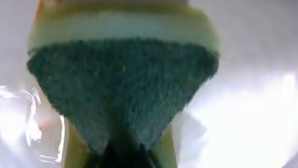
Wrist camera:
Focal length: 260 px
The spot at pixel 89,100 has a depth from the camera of 7.9 cm.
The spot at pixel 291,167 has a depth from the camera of 14.0 cm.
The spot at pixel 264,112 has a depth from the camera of 12.2 cm.
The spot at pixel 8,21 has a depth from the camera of 8.7 cm.
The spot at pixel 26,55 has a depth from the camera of 9.3 cm.
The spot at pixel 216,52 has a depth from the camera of 10.5 cm.
